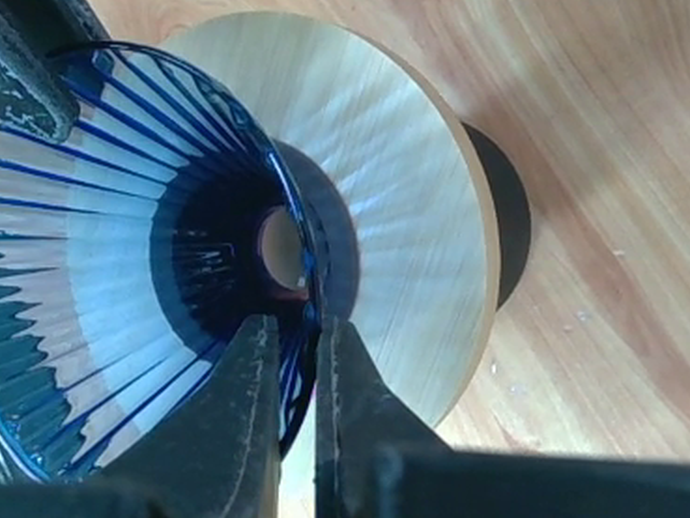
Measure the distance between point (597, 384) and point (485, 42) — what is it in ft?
0.447

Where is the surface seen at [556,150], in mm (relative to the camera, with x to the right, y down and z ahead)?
(78, -41, 303)

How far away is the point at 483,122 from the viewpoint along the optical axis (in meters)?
0.314

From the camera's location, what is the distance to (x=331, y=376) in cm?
11.0

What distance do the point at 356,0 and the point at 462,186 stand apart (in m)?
0.186

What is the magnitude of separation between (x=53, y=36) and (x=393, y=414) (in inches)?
4.17

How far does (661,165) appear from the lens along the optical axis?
28.9 centimetres

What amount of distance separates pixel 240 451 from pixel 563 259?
242 millimetres

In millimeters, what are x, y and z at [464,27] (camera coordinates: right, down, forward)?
(46, -90, 313)

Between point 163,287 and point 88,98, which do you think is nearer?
point 88,98

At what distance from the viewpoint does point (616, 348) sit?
302mm

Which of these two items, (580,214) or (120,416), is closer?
(120,416)

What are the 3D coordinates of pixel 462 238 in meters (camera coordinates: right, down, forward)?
(0.025, -0.004, 0.172)

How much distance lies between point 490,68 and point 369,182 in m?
0.151

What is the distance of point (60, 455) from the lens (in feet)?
0.582

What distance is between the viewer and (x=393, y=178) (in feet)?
0.580

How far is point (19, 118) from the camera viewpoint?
0.497 feet

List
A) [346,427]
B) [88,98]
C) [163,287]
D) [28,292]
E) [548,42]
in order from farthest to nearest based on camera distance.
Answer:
[548,42] → [163,287] → [28,292] → [88,98] → [346,427]

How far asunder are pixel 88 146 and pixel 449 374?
0.312 ft

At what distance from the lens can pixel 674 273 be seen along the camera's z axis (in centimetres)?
29.1

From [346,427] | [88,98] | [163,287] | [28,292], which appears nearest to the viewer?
[346,427]

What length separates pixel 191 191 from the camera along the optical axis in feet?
0.656

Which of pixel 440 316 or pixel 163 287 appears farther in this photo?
pixel 163 287
